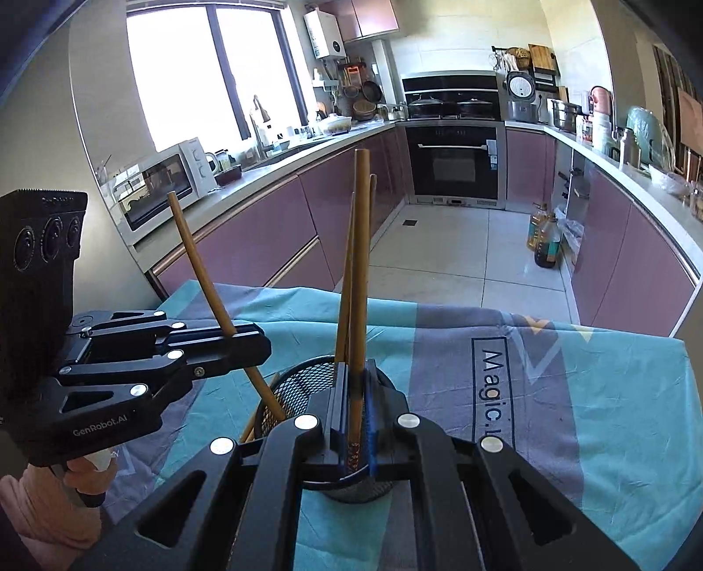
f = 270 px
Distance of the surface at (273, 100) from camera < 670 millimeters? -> No.
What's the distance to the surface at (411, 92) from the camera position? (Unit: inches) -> Approximately 74.9 inches.
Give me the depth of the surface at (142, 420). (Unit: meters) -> Looks like 0.074 meters.
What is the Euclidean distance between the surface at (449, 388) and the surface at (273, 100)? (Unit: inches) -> It's about 90.1 inches.
